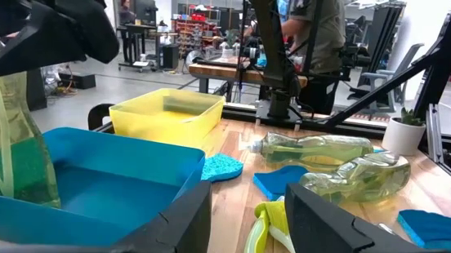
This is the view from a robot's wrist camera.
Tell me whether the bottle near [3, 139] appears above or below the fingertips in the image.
above
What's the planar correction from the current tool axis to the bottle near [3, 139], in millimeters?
257 to the left, then 32 down
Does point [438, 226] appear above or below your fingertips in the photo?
below
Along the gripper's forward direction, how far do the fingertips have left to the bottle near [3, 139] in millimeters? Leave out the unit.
175
